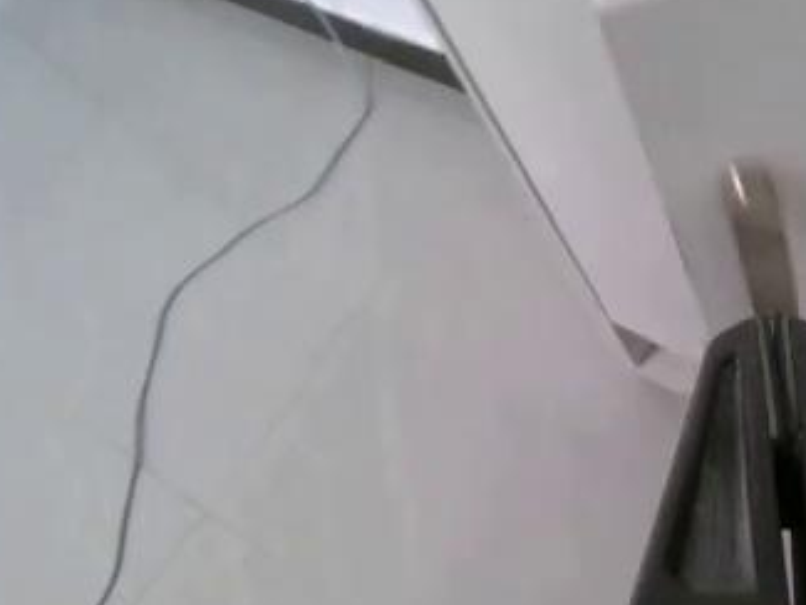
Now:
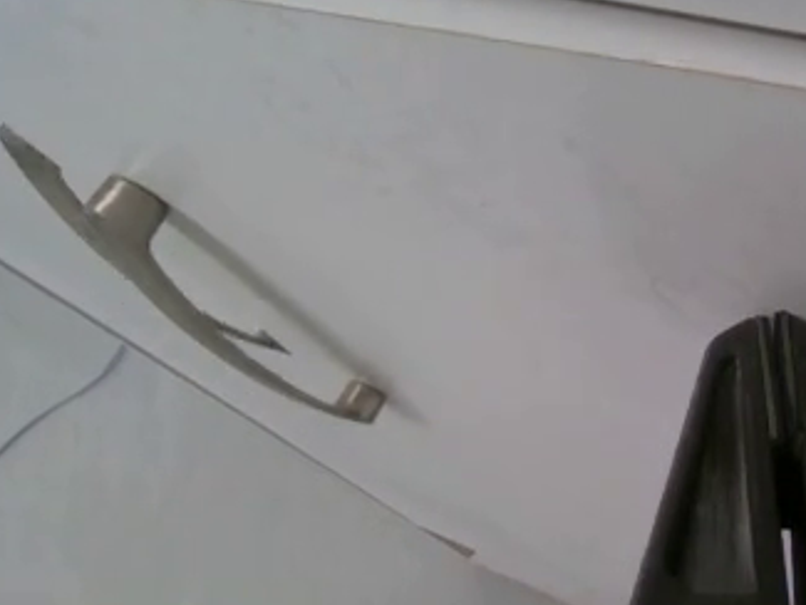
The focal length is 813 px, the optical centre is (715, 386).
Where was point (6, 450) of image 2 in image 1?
[231, 248]
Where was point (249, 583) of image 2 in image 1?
[441, 376]
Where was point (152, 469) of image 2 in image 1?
[357, 274]
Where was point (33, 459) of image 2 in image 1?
[254, 258]
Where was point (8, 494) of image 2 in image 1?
[234, 285]
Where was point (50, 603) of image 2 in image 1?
[270, 377]
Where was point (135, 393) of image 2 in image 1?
[342, 209]
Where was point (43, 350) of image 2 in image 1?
[261, 167]
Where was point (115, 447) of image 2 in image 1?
[325, 253]
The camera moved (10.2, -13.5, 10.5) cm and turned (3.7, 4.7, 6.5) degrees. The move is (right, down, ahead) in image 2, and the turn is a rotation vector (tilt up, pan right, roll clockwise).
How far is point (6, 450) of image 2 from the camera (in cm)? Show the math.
In image 1: (231, 248)
Lens distortion: too large to triangulate
Depth ≈ 113.7 cm
